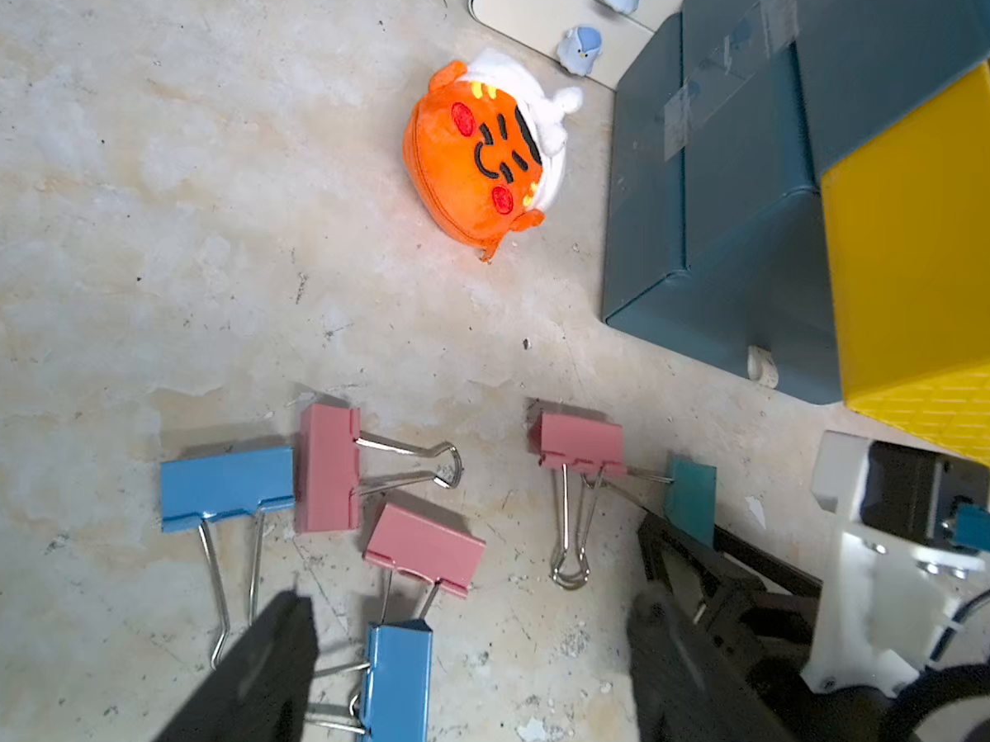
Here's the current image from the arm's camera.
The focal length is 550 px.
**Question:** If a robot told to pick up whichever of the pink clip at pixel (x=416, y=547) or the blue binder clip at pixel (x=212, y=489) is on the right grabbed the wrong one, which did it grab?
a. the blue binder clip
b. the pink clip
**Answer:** a.

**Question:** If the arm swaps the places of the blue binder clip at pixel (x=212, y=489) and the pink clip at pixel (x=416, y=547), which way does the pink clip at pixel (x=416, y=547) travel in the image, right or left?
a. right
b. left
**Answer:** b.

